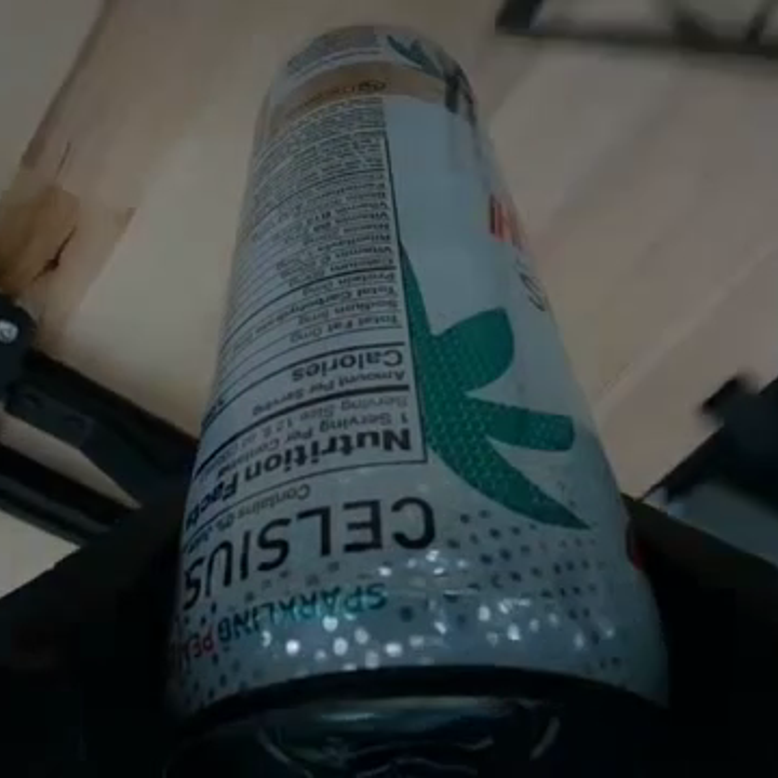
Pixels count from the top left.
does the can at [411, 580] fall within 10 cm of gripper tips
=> Yes
